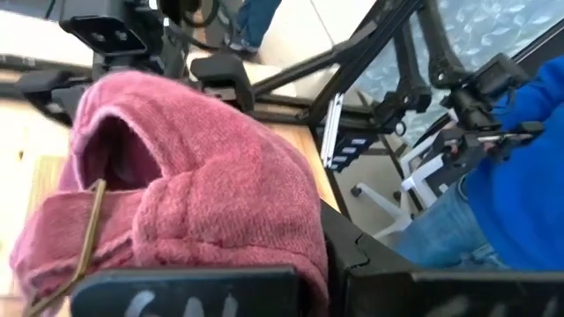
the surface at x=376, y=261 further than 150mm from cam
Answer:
No
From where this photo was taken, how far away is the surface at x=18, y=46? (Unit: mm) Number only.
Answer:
432
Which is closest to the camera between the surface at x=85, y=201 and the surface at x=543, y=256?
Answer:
surface at x=85, y=201
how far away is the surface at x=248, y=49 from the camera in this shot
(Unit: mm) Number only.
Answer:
2160
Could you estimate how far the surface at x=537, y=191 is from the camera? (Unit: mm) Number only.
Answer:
621
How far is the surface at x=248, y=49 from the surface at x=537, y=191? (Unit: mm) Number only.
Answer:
1972
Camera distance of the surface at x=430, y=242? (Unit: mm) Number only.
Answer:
861
